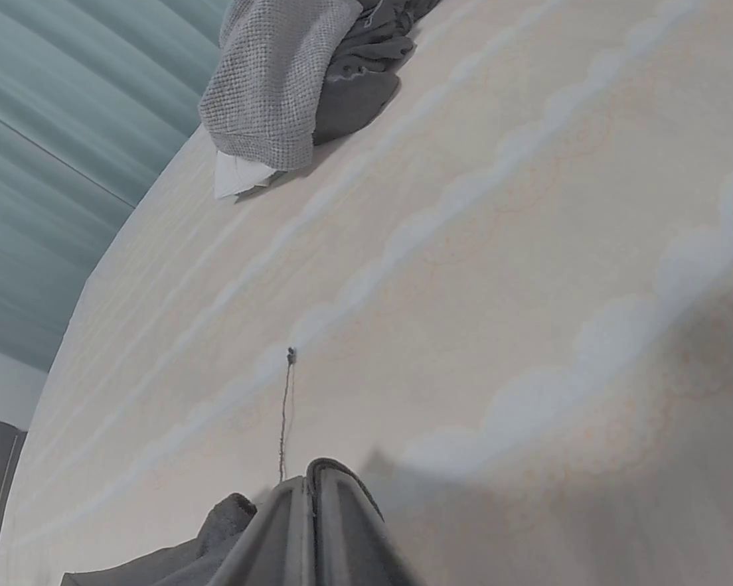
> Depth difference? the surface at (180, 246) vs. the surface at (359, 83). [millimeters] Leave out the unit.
149
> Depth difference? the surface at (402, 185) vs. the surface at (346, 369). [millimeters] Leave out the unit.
33
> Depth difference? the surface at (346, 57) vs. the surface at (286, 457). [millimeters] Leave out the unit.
78
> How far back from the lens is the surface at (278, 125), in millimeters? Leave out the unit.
194
